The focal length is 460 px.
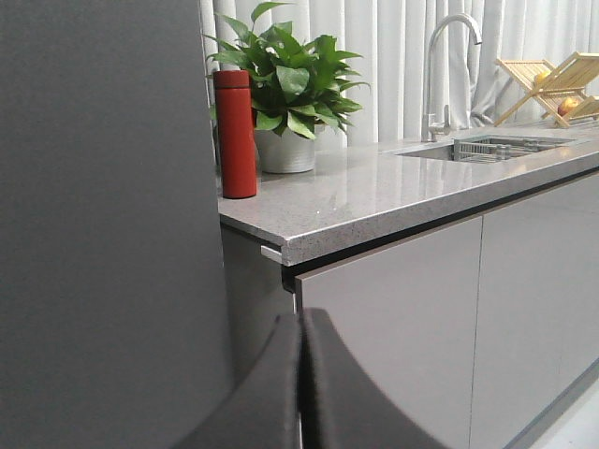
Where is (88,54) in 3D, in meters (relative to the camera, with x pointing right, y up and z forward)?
(-0.213, 0.159, 0.457)

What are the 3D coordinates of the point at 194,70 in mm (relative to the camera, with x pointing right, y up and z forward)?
(-130, 172, 549)

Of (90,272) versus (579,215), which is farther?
(579,215)

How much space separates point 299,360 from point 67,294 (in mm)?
479

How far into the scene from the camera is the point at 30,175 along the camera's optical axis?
447mm

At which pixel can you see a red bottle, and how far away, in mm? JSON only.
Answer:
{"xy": [234, 134], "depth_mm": 884}

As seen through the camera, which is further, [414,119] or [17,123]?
[414,119]

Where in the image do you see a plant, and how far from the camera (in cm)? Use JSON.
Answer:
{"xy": [289, 80], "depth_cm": 103.0}

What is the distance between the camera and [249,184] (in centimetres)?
93.3

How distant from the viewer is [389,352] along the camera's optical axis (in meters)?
0.869

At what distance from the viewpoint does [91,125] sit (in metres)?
0.475

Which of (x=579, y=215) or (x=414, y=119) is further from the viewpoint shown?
(x=414, y=119)

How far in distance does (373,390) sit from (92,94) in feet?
1.562

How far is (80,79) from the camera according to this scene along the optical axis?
1.499ft

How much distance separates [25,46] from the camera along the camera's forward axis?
418mm

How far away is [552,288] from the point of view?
128.0 cm

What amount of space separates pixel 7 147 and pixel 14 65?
0.074 m

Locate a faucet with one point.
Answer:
[428,89]

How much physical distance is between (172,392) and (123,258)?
0.661ft

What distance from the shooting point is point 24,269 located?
1.499ft

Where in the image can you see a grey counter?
(392,193)
